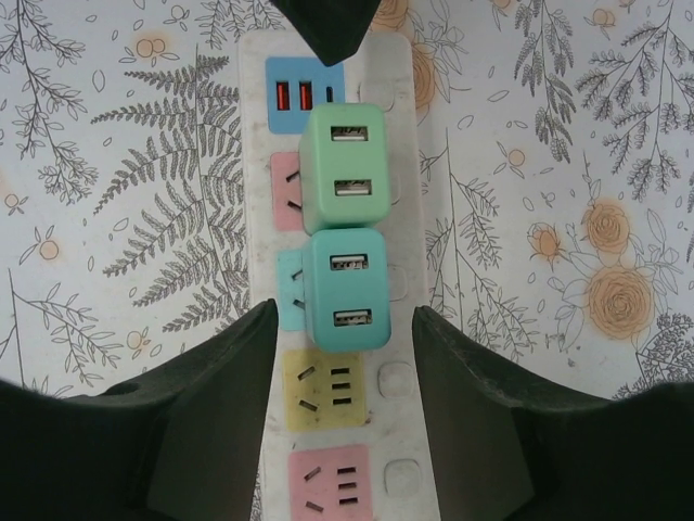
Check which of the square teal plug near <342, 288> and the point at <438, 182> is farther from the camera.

point at <438, 182>

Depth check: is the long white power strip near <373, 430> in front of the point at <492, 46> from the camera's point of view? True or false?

True.

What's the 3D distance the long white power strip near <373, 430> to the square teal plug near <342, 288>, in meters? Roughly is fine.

0.08

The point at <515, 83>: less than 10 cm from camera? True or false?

False.

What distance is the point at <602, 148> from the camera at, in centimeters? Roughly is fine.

24

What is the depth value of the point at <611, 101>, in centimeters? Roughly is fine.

24

